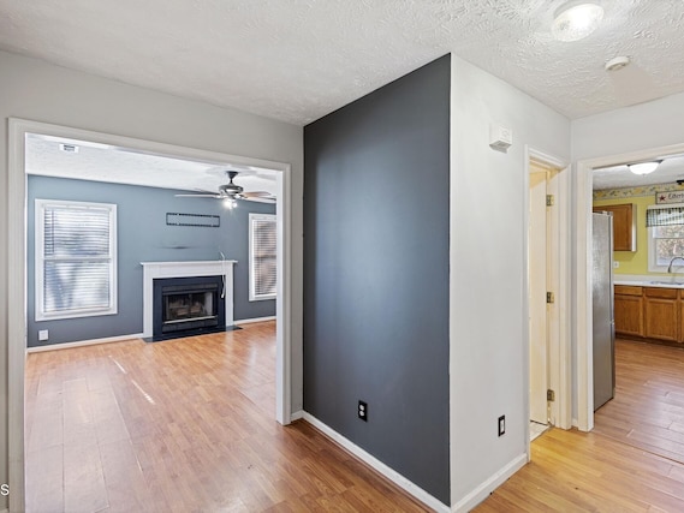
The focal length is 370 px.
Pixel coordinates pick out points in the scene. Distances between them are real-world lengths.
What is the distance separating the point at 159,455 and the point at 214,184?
163 inches

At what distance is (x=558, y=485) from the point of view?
2.19 m

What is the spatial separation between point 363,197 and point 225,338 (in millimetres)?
4377

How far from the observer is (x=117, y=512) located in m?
2.08

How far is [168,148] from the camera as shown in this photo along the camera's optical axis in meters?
2.48

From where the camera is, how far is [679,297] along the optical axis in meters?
4.95

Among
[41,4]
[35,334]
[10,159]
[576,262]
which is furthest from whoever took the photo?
[35,334]

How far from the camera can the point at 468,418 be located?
80.8 inches

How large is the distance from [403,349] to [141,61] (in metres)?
2.25

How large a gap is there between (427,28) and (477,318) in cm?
155

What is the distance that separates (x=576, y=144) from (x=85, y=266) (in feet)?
20.8

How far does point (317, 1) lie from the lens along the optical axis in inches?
62.2

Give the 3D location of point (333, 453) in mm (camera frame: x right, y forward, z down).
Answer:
(-57, 2613, 1404)

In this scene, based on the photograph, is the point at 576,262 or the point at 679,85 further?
the point at 576,262

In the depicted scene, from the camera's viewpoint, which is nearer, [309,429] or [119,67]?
[119,67]

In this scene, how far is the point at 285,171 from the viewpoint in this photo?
305 cm

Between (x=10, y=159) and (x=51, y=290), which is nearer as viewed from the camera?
(x=10, y=159)

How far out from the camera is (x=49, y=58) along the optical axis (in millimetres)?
2076

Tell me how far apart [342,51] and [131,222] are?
515 centimetres

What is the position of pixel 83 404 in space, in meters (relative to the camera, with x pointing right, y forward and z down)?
(-2.41, 3.52, 1.38)

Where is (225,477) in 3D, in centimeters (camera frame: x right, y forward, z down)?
(-74, 237, 141)

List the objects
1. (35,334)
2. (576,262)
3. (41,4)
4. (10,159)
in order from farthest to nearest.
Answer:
(35,334) → (576,262) → (10,159) → (41,4)

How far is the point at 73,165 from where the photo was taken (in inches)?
180
